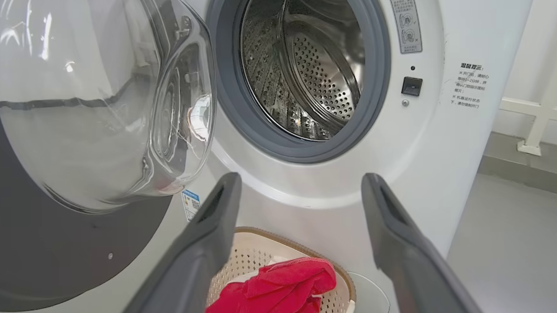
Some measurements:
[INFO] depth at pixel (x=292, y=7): 712 millimeters
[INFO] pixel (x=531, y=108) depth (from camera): 920 millimeters
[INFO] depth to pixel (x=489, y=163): 989 millimeters
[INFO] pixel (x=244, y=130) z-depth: 568 millimeters
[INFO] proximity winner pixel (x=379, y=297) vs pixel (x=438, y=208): pixel (x=438, y=208)
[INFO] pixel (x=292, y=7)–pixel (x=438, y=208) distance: 566 millimeters
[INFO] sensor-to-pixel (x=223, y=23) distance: 508 millimeters
